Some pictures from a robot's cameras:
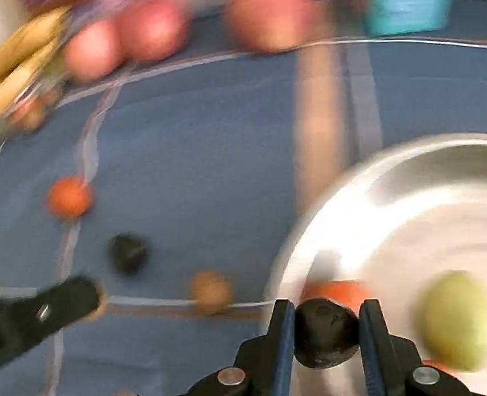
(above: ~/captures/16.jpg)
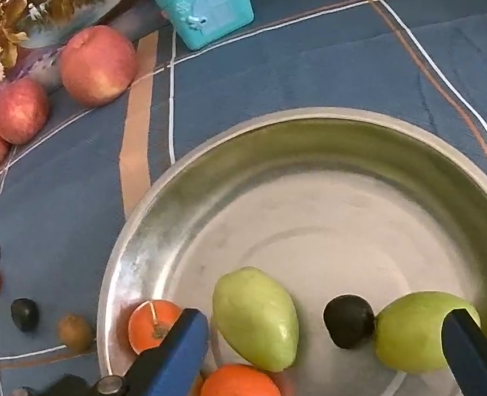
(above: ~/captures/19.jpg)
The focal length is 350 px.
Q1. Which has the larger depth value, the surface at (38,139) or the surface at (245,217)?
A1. Looks like the surface at (38,139).

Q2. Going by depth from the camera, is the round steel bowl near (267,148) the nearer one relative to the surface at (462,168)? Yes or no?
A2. No.

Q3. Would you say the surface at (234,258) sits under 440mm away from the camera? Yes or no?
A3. Yes.

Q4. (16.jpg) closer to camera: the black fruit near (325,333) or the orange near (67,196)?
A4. The black fruit is closer.

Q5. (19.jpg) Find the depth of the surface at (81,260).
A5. Around 250mm.

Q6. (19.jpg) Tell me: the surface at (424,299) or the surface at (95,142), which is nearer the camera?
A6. The surface at (424,299).

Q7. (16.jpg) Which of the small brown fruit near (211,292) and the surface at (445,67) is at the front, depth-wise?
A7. Going with the small brown fruit near (211,292).

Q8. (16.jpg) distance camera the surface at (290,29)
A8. Somewhere near 271mm.

